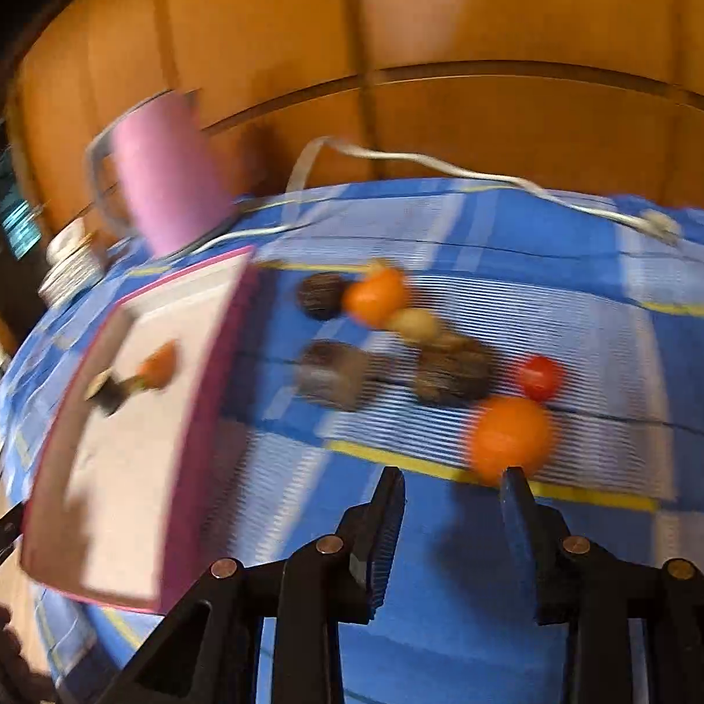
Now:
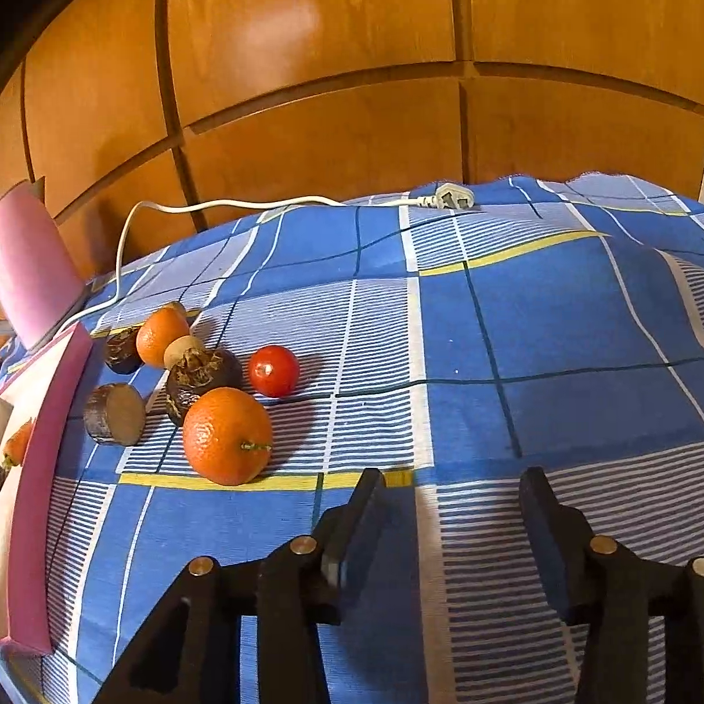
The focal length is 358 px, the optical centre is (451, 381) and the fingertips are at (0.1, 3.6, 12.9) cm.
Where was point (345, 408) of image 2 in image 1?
[594, 429]
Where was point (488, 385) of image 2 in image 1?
out of view
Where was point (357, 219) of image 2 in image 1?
[573, 223]
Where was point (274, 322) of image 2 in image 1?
[507, 315]
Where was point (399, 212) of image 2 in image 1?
[615, 230]
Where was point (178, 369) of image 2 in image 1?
[441, 352]
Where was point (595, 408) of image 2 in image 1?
out of view
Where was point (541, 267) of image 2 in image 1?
out of view
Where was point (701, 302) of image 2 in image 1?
out of view
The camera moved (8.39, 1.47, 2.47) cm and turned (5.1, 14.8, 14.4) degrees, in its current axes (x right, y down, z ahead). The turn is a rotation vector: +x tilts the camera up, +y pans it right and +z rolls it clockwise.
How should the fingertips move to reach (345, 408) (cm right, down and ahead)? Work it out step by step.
Same point in image 1: (594, 429)
Lens distortion: too large to triangulate
Depth ≈ 15.7 cm
Right of the camera ≈ -4.8 cm
Down from the camera ≈ 1.2 cm
Offset = (right, down, depth) − fingertips = (-4.8, 1.2, 15.7) − (0.1, 3.6, 12.9) = (-4.9, -2.4, 2.8) cm
Between the fingers? no
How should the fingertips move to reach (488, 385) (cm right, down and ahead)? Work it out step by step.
Same point in image 1: out of view, so can't triangulate
Depth ≈ 16.3 cm
Right of the camera = (x − centre x) × depth ÷ focal length = (488 − 451) × 16.3 ÷ 358 = 1.7 cm
Down from the camera = (y − centre y) × depth ÷ focal length = (385 − 381) × 16.3 ÷ 358 = 0.2 cm
Offset = (right, down, depth) − fingertips = (1.7, 0.2, 16.3) − (0.1, 3.6, 12.9) = (1.6, -3.4, 3.4) cm
Between the fingers? no
